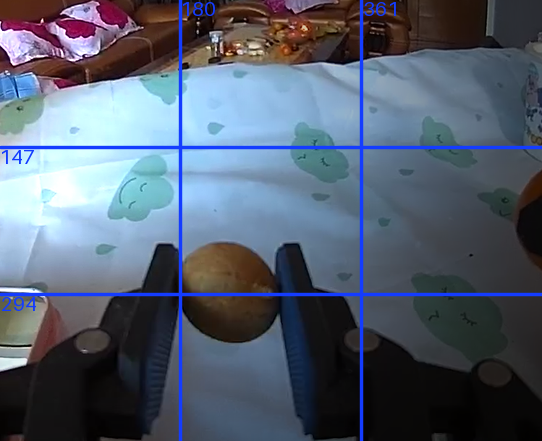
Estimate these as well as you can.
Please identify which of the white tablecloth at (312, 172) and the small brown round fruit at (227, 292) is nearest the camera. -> The small brown round fruit
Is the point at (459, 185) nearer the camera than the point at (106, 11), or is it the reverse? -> The point at (459, 185)
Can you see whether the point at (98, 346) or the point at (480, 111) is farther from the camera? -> The point at (480, 111)
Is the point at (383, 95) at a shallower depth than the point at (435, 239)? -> No
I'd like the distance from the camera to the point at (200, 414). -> About 0.179m
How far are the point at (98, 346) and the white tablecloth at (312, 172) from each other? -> About 0.284m
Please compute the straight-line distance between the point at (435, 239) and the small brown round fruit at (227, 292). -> About 0.205m
